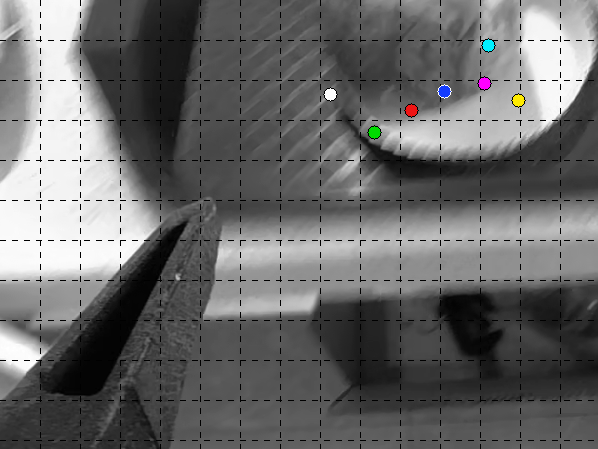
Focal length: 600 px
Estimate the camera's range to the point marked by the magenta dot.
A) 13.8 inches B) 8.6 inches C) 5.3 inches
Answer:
B
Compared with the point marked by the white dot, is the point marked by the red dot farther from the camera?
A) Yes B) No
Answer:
B
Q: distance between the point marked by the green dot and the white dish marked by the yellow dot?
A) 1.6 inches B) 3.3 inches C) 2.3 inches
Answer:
C
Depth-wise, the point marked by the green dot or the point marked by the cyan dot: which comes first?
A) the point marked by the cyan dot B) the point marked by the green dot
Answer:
A
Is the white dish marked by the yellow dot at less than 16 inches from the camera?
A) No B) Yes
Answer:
B
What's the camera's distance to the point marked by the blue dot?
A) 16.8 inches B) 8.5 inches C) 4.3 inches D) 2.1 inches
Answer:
B
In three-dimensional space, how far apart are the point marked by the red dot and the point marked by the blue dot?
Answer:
0.6 inches
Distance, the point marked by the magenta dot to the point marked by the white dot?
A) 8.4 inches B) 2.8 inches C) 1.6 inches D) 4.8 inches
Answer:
B
